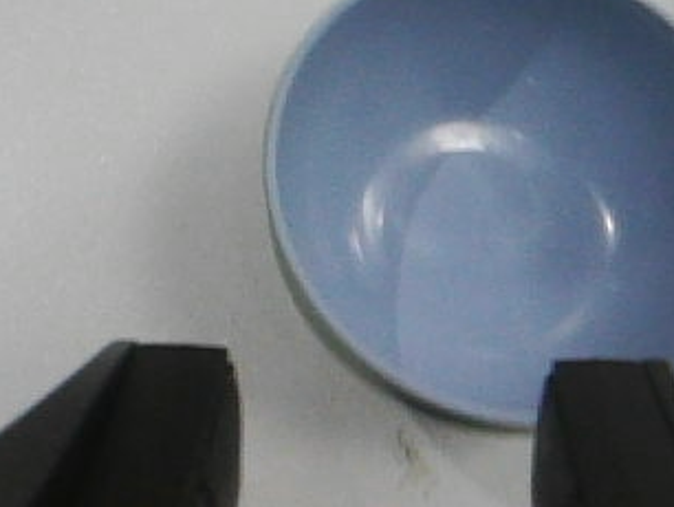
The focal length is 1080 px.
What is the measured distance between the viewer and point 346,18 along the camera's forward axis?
288mm

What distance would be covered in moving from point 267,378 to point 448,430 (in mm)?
57

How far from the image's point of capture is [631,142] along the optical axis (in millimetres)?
323

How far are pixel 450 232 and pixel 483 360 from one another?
4.3 cm

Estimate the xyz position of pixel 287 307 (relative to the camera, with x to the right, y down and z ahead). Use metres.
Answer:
(-0.015, 0.017, 0.342)

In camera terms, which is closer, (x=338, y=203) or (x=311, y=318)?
(x=311, y=318)

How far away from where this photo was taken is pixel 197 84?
1.188ft

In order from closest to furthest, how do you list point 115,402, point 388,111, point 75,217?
point 115,402
point 388,111
point 75,217

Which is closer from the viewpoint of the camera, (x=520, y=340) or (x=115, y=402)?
(x=115, y=402)

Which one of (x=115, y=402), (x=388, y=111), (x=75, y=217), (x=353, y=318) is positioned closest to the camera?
(x=115, y=402)

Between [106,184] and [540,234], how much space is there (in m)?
0.14

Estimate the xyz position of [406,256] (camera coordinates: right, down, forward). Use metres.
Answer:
(0.021, 0.001, 0.326)

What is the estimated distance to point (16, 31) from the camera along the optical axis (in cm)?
36.8

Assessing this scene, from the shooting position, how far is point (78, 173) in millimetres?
354

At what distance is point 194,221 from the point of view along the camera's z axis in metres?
0.35

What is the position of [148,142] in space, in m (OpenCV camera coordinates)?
(-0.062, -0.037, 0.357)

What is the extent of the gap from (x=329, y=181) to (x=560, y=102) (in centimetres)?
7.8

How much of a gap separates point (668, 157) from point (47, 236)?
194 mm

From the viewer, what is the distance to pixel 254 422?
333mm

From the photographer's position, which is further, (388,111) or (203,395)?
(388,111)

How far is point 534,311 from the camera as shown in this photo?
326 millimetres

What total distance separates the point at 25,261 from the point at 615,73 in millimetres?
191

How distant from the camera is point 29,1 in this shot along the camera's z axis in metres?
0.37
